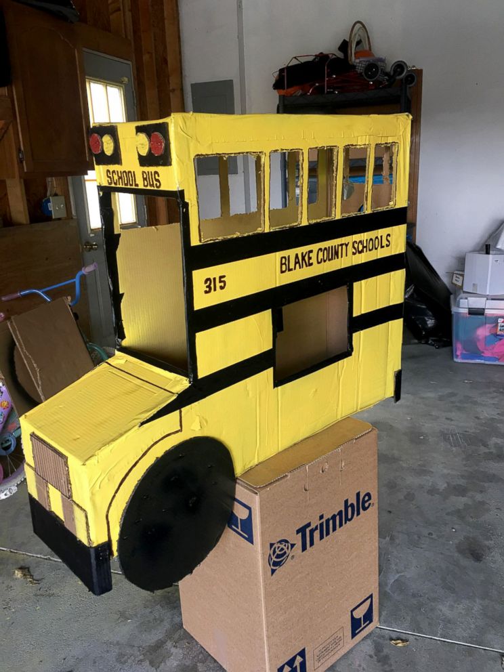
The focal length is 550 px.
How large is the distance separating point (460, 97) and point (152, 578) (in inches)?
175

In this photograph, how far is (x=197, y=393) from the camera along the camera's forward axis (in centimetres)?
106

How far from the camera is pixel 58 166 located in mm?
3201

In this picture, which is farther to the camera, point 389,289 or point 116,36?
point 116,36

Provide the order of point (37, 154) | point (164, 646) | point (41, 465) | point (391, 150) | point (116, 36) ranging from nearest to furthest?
point (41, 465), point (391, 150), point (164, 646), point (37, 154), point (116, 36)

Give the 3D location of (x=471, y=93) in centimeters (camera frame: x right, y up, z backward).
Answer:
(173, 191, -434)

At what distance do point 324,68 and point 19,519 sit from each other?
3650 mm

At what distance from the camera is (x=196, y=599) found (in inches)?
65.8

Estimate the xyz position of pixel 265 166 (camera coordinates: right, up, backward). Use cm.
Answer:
(3, 33, -108)

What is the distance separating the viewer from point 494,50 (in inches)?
165

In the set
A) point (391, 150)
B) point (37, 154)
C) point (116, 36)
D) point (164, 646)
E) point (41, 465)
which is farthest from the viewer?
point (116, 36)

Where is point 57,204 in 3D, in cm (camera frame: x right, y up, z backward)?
(-122, 83, -346)

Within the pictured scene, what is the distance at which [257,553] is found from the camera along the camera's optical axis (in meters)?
1.34

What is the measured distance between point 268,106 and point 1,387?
345 cm

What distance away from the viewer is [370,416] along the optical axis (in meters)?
3.29

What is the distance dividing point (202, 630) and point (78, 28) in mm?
3323

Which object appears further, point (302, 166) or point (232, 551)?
point (232, 551)

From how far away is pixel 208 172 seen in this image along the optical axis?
500cm

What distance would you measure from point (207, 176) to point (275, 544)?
420 cm

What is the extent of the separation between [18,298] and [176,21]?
10.6 feet

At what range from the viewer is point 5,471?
2.79m

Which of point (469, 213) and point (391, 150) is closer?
point (391, 150)

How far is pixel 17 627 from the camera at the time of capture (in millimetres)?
1862
